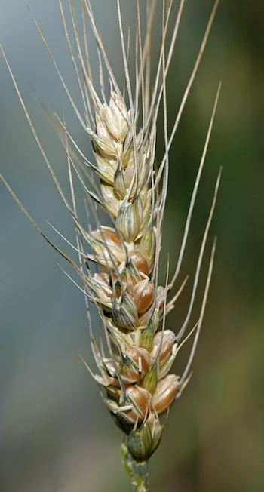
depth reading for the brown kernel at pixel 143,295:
6.8 cm
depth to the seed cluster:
6.8 cm
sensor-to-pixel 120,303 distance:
6.7 cm
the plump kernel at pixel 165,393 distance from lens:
7.0 cm
